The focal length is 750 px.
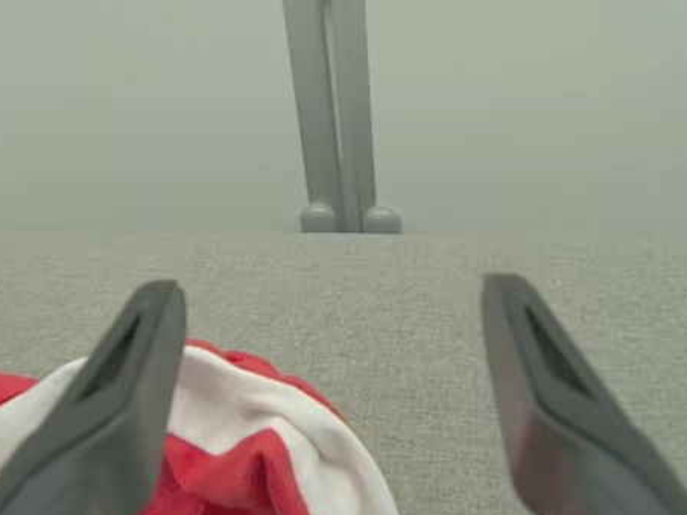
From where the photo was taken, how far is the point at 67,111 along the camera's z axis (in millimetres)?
803

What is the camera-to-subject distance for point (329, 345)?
376mm

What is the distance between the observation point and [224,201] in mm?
827

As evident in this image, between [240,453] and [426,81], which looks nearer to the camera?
[240,453]

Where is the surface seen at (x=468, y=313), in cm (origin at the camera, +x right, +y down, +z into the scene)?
(6.6, 2.9, 39.4)

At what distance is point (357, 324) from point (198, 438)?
197 mm

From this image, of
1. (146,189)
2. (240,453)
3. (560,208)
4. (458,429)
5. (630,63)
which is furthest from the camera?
(146,189)

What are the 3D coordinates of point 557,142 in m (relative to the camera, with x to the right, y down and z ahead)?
(0.203, -0.109, 0.719)

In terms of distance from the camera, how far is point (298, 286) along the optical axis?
43.0 cm

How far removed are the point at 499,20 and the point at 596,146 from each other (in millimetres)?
152

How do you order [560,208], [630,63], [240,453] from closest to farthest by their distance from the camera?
[240,453]
[630,63]
[560,208]

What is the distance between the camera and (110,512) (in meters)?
0.083

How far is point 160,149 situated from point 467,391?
1.840ft

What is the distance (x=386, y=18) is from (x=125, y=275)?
368mm

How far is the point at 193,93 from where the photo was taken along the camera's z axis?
0.768m

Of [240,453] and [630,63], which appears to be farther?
[630,63]

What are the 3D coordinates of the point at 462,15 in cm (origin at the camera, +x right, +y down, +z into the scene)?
(10.8, -21.7, 67.5)

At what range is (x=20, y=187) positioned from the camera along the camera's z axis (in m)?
0.865

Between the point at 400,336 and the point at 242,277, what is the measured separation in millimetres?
114

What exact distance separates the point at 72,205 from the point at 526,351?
0.843 m

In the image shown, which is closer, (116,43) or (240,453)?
(240,453)

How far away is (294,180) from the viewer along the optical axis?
79.9cm

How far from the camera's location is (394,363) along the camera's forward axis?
35.9cm
